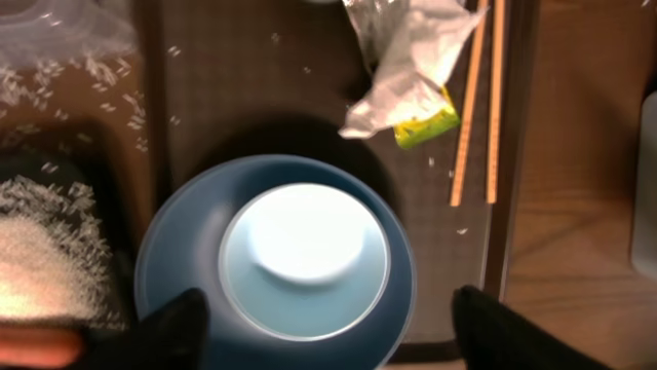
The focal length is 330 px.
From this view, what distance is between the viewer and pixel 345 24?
0.258 meters

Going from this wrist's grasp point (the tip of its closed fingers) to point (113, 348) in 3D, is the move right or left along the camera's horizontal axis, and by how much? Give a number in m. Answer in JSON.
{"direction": "left", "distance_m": 0.039}

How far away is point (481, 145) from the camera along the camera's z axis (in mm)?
278

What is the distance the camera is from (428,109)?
24.1 cm

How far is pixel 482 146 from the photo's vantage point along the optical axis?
27.9 cm

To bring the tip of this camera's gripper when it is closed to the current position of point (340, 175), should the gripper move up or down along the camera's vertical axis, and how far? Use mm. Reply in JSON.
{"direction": "up", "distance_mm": 41}

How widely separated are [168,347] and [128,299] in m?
0.258

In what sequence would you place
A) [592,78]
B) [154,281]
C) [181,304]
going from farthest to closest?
[592,78] > [154,281] > [181,304]

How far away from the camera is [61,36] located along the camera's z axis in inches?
9.54

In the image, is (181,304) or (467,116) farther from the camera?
(467,116)

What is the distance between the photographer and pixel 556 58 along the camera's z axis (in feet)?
0.894

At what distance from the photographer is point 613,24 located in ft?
0.885

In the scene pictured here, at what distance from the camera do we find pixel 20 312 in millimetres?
279

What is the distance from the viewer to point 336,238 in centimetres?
28.2

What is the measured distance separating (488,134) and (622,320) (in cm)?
23.8

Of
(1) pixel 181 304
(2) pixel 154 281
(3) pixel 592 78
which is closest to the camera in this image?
(1) pixel 181 304

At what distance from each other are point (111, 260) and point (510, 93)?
35.8 centimetres

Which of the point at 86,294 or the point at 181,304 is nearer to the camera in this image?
the point at 181,304

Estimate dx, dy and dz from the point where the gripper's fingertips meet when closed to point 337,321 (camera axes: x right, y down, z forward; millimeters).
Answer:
(6, 79, 182)

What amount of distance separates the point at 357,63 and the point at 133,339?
244 millimetres

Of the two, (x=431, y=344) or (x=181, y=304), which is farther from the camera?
(x=431, y=344)

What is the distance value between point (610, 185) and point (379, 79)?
245mm

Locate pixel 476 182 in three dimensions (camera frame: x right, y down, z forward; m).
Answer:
(0.126, -0.003, 0.286)

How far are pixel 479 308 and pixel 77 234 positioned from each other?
12.19 inches

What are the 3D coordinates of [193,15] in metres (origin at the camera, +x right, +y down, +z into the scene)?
(-0.104, -0.129, 0.251)

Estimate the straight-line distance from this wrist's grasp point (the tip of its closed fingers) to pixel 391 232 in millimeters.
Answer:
159

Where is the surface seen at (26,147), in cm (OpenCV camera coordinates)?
(-24.2, -3.0, 26.2)
